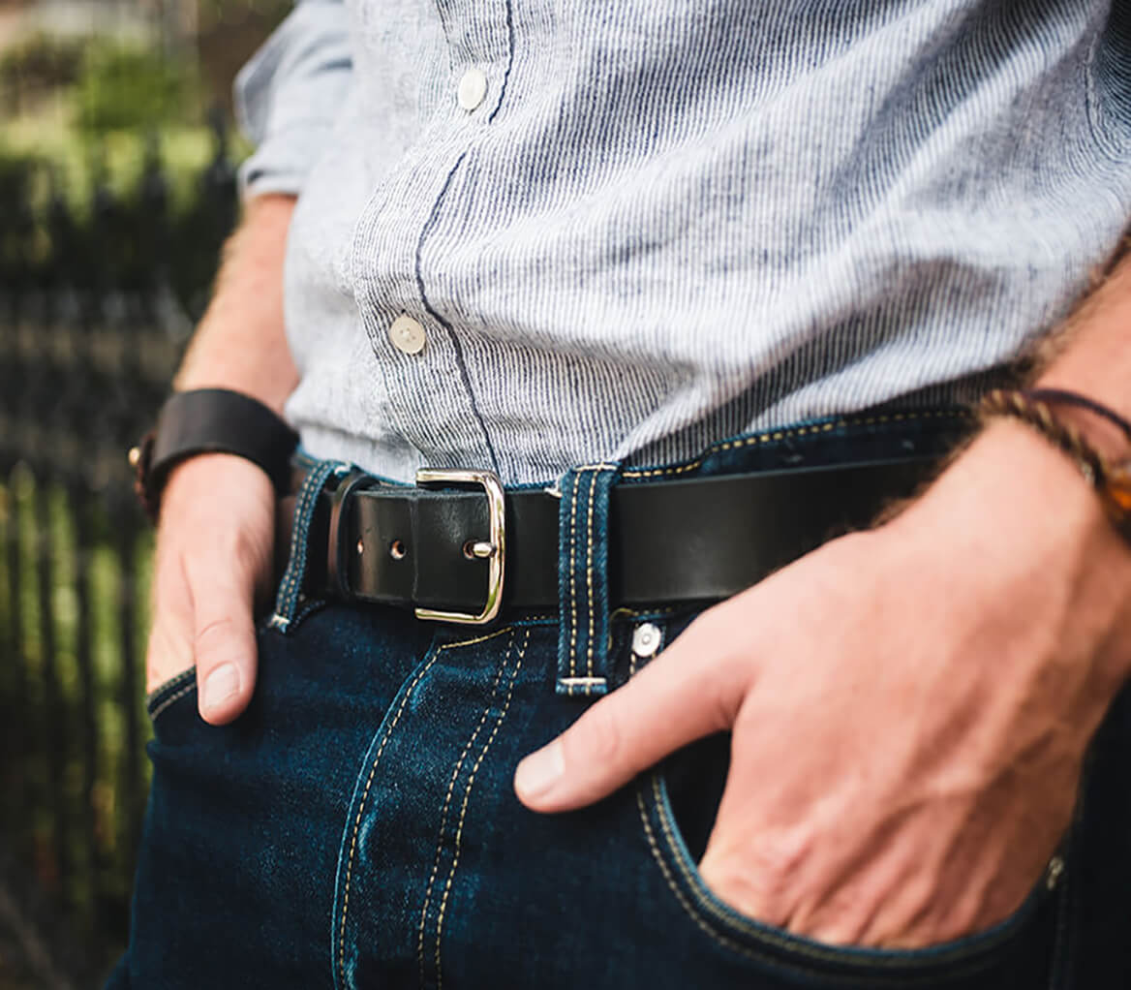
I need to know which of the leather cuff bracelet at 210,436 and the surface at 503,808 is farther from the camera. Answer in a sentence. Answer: The leather cuff bracelet at 210,436 is further away.
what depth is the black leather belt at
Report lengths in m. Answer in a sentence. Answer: The depth is 0.462 meters.
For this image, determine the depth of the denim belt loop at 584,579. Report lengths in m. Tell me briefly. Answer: 0.446 meters or so.
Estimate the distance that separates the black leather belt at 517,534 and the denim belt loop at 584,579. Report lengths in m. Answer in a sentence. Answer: They're about 0.028 meters apart.
